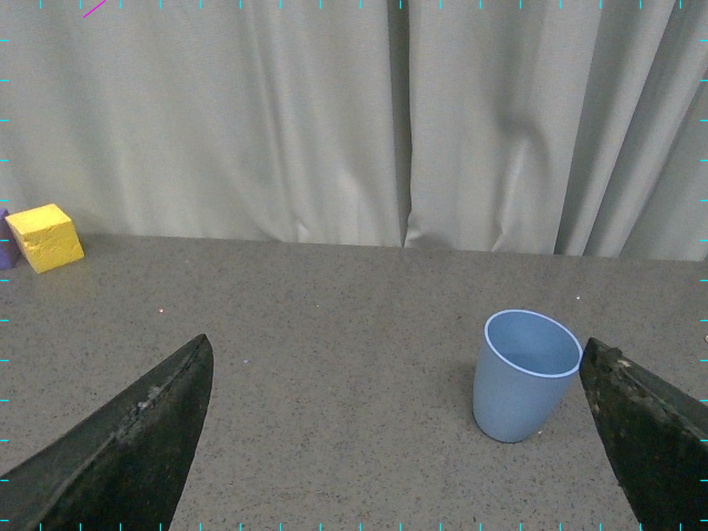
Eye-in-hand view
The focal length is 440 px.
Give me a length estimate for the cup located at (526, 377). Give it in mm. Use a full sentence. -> End to end, the cup located at (526, 377) spans about 119 mm.
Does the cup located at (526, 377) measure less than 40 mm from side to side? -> no
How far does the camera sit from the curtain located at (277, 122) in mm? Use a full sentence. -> The image puts the curtain located at (277, 122) at a depth of 567 mm.
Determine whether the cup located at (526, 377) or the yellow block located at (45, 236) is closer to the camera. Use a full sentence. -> Of the cup located at (526, 377) and the yellow block located at (45, 236), nearest the camera position is the cup.
